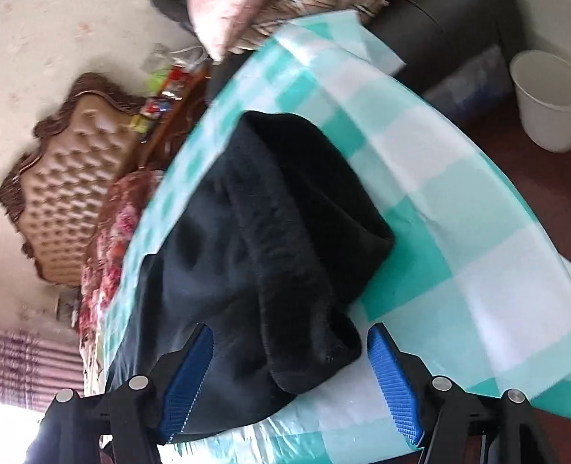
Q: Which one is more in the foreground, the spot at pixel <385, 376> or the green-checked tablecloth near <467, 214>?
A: spot at pixel <385, 376>
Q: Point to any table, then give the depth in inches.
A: <489, 250>, 4 in
